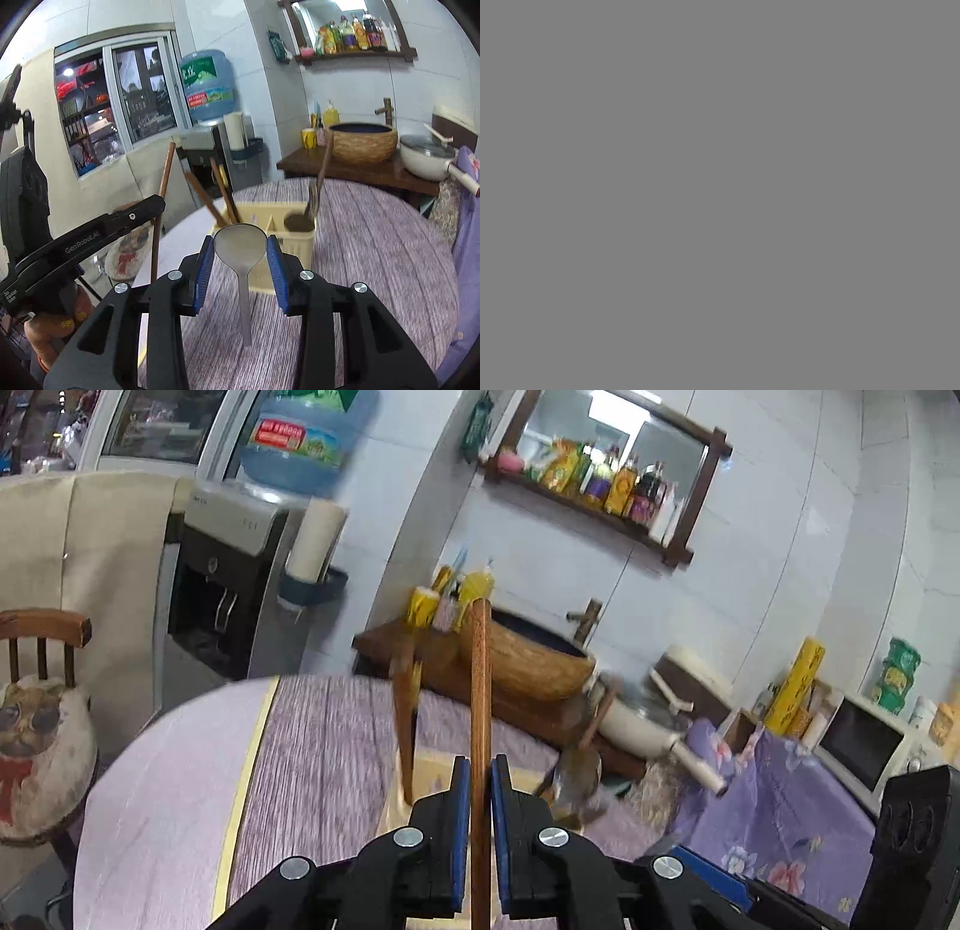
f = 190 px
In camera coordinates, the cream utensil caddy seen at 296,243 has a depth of 21.7 cm.
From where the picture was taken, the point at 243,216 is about 31.0 cm away.
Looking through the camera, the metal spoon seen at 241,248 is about 12.8 cm away.
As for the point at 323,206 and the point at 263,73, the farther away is the point at 263,73.
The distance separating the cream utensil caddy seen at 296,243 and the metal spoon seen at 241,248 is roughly 11.3 cm.
